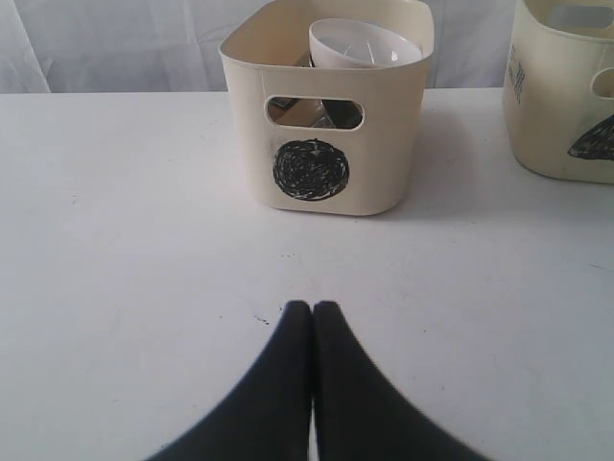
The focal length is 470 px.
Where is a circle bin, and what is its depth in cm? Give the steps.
Location: (352, 172)
Edge pixels: (232, 107), (420, 107)
Apparent size = 420 − 232 = 188 px
Physical size ≈ 15.5 cm
Depth = focal length × physical size / apparent size = 470 × 15.5 / 188 = 38.8 cm
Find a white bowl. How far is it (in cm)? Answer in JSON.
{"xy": [342, 43], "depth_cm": 47.9}
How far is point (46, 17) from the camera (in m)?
0.71
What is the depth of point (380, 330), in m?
0.33
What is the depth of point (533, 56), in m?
0.45
